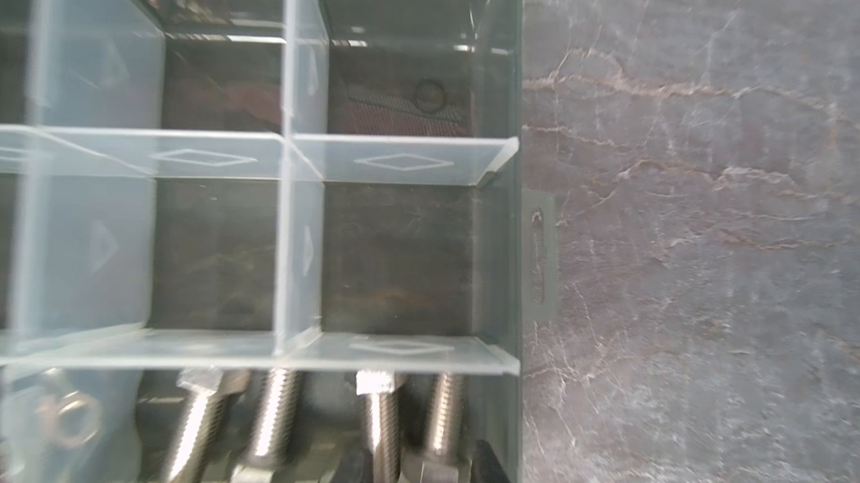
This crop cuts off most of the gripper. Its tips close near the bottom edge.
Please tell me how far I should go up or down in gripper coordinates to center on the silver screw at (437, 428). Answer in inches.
1.5 in down
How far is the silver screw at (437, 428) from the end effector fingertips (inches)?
2.3 in
